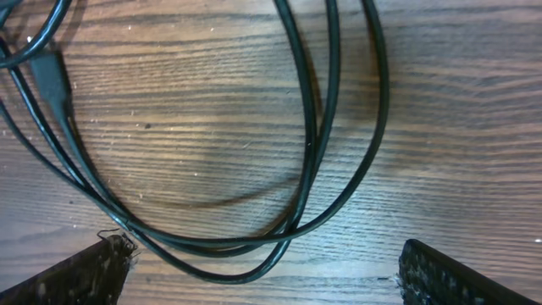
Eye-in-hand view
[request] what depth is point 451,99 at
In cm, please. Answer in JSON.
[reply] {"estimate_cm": 10.4}
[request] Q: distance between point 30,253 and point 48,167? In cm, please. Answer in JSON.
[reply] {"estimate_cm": 9.9}
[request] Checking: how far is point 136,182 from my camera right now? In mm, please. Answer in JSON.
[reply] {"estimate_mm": 159}
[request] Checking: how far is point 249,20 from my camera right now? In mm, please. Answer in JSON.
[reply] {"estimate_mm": 112}
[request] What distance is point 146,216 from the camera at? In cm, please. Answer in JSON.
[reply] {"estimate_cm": 16.7}
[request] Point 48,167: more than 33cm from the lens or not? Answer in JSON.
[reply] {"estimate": false}
